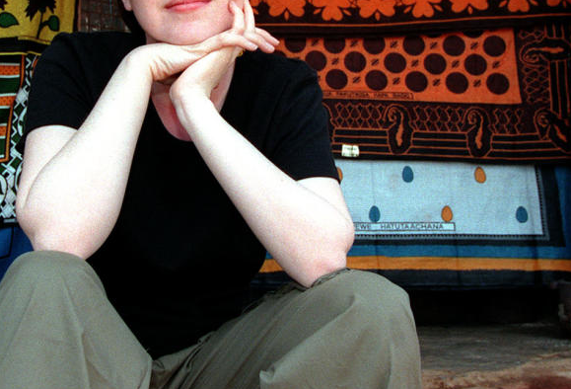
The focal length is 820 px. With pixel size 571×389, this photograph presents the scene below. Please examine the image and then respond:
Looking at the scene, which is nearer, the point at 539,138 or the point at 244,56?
the point at 244,56

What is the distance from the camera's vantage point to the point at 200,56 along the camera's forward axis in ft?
4.64

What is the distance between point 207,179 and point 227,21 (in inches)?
12.0

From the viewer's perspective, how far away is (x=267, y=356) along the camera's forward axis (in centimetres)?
122

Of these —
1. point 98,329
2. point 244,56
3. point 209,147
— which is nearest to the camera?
point 98,329

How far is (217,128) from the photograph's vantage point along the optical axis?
1.29 metres

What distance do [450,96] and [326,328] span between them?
2.50m

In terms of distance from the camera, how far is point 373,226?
11.3 ft

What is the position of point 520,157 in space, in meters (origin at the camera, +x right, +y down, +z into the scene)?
(0.96, -0.16, 3.50)

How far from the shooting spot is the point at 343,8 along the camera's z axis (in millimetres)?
3443

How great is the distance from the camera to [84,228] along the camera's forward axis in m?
1.20

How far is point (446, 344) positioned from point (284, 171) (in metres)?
1.77

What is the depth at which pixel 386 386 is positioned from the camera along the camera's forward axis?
1112 millimetres

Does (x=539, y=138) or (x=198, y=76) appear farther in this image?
(x=539, y=138)

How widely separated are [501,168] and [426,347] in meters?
0.95

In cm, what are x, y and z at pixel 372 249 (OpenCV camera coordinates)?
(35, 22, 344)

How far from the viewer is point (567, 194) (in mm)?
3549

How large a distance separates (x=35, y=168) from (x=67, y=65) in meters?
0.25

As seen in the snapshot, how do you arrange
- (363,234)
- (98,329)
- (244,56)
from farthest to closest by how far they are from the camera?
(363,234) → (244,56) → (98,329)

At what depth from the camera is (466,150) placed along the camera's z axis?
3.47m

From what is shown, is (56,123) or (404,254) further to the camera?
(404,254)

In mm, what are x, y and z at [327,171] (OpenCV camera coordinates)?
(71, -41, 1429)

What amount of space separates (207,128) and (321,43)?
88.7 inches
